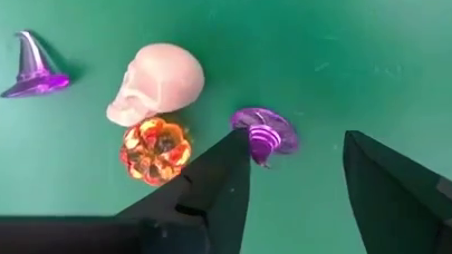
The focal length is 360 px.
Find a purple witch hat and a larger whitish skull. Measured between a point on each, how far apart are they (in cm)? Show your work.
Purple witch hat: at (39, 81), depth ≈ 11.7 cm
Larger whitish skull: at (163, 81), depth ≈ 9.6 cm
Gap in the image plane ≈ 4.7 cm
Depth gap = 11.7 − 9.6 = 2.1 cm
Distance = √(gap in the image plane² + depth gap²) = √(4.7² + 2.1²) = 5.1 cm
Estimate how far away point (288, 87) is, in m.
0.111
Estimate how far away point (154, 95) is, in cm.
9.9
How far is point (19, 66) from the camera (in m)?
0.120
